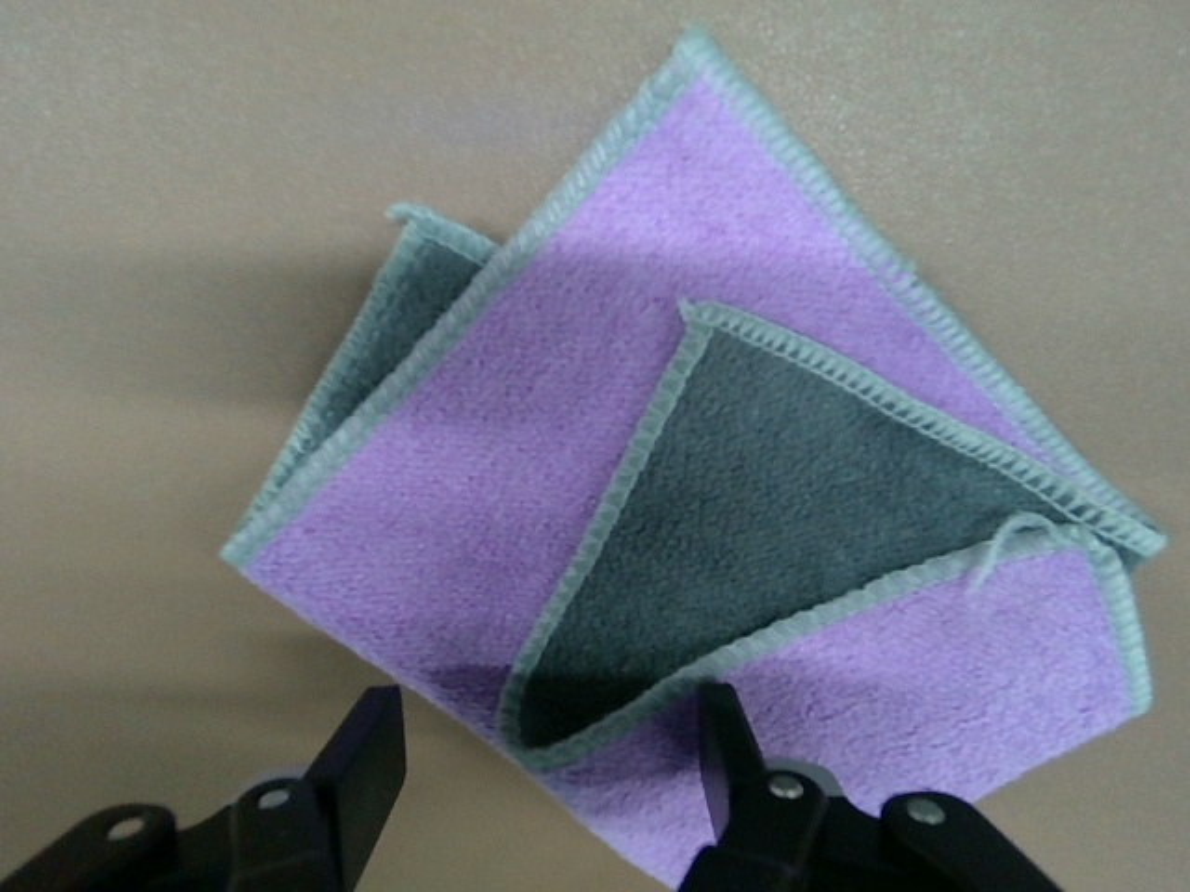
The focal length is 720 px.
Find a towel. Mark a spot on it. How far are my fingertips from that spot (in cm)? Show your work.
Where the fingertips would meet: at (551, 710), depth ~ 16.4 cm
Towel: at (651, 446), depth ~ 15.0 cm
Ahead = object depth - fingertip depth = 15.0 - 16.4 = -1.4 cm
Right of the fingertips ~ 2.2 cm
Down from the fingertips ~ -6.0 cm
Total distance = sqrt(ahead**2 + right**2 + down**2) = sqrt((-1.4)**2 + 2.2**2 + (-6.0)**2) = 6.5 cm
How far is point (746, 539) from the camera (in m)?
0.153
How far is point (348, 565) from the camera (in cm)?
16.2
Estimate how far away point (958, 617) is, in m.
0.147
